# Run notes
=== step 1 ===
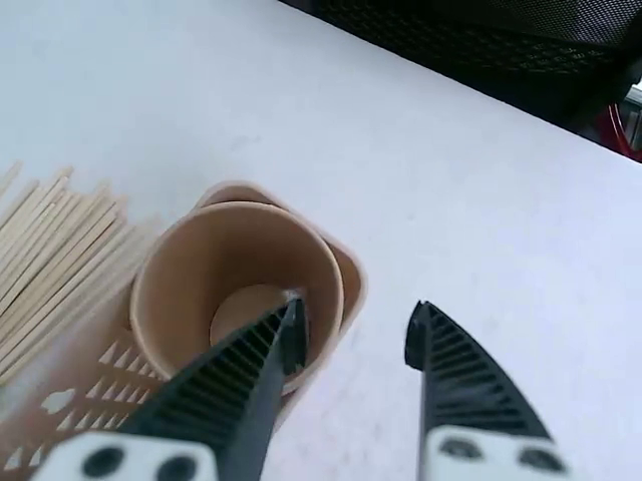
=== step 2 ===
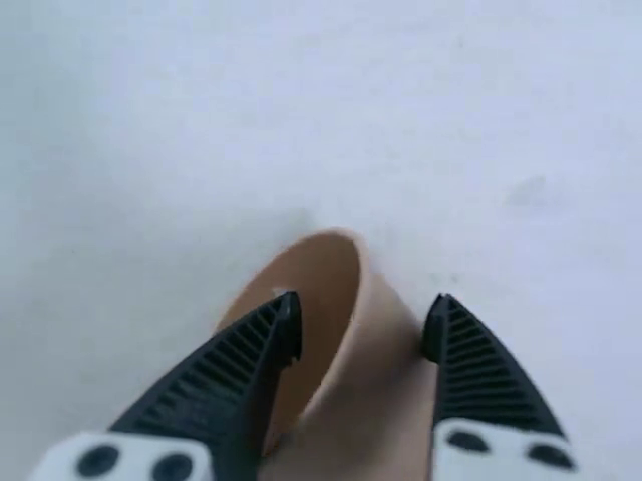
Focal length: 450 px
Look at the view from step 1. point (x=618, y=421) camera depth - 12.7 inches
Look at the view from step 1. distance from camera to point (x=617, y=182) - 15.5 inches
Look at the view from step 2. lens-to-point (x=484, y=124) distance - 5.7 inches
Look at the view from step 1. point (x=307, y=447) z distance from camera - 11.7 inches
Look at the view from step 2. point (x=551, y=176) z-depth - 6.0 inches
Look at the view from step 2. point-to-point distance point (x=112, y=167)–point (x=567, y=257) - 6.4 inches
